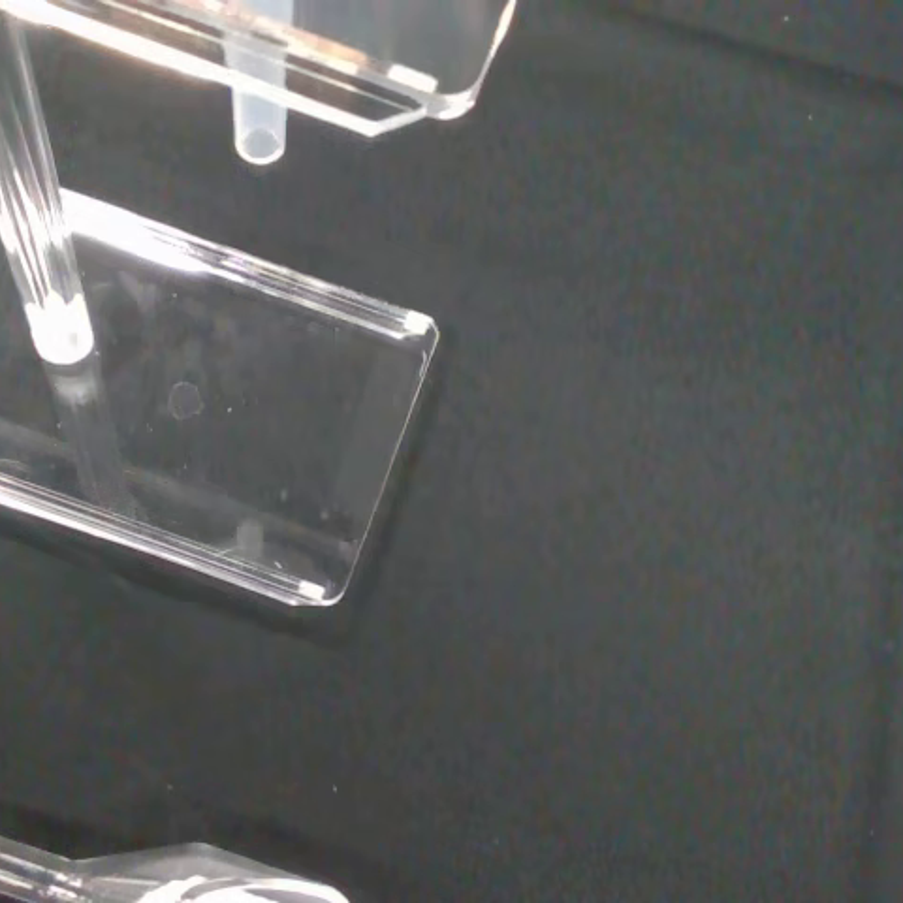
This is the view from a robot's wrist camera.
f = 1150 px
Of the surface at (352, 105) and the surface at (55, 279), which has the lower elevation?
the surface at (55, 279)
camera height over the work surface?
295 millimeters
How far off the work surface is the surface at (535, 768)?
0 millimeters
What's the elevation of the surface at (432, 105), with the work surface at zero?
182 millimeters
